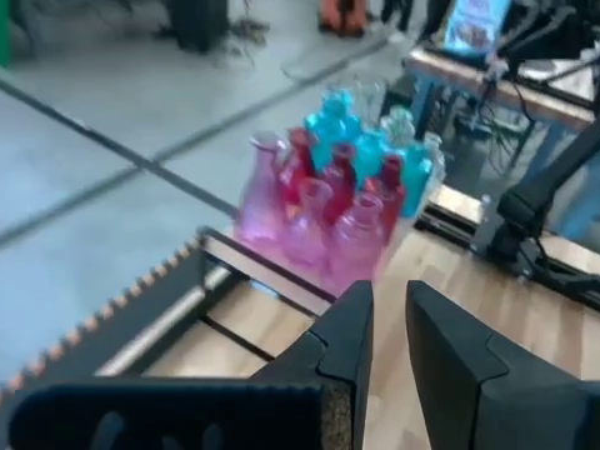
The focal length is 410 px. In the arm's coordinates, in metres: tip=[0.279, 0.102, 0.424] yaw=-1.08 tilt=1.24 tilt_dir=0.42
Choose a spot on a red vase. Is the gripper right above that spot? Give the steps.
Red vase: at (384, 185)
Where the gripper would land: below the picture
Offset right in the picture ≈ 0.057 m
Offset up in the picture ≈ 0.347 m
Picture right, in the arm's axes = (cos(yaw), sin(yaw)) = (cos(-1.08), sin(-1.08)) = (0.471, -0.882)
Picture up, in the arm's axes = (-sin(yaw), cos(yaw)) = (0.882, 0.471)
Move = offset right × picture right + offset up × picture up = 0.057 × (0.471, -0.882) + 0.347 × (0.882, 0.471) = (0.333, 0.113) m
Goal = tip + move = (0.279, 0.102) + (0.333, 0.113) = (0.612, 0.215) m
Distance to move = √(0.333² + 0.113²) = 0.352 m
Lined up (within 0.02 m)? 0.352 ≥ 0.02, so no
